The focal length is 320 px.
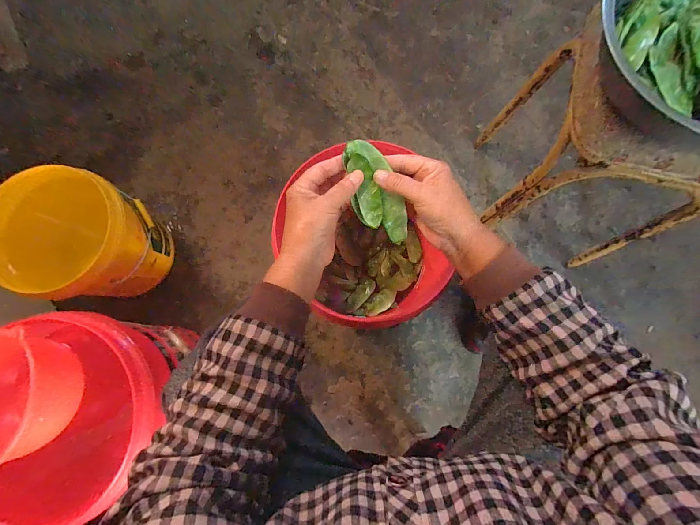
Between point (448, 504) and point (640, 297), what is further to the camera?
point (640, 297)

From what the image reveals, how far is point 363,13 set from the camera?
978 millimetres

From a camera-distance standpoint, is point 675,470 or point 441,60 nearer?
point 675,470

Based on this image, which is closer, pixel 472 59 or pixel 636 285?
pixel 636 285

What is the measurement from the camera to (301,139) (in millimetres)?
931

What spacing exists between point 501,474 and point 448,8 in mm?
1190

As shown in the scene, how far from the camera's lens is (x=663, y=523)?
184mm

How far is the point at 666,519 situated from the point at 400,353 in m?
0.657

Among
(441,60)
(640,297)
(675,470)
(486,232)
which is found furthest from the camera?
(441,60)

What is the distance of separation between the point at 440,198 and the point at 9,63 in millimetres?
1282

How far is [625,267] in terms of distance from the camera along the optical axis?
83.7cm

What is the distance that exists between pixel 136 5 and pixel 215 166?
63.9 centimetres

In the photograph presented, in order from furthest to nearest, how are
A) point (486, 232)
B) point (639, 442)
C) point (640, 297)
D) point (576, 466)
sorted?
point (640, 297), point (486, 232), point (576, 466), point (639, 442)

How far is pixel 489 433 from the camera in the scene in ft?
1.380

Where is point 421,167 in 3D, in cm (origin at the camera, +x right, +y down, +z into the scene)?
(8.0, -10.6, 36.4)

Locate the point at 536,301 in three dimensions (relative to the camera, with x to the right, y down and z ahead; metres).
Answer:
(0.178, 0.037, 0.311)

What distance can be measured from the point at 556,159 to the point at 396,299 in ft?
1.247

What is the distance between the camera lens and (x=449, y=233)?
0.340m

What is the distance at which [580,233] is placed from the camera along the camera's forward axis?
0.883 m

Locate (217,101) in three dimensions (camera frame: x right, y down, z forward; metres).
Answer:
(-0.382, -0.464, 0.935)

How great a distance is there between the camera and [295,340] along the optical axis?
32.4cm

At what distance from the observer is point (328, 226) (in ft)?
1.147

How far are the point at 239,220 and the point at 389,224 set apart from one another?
623 mm
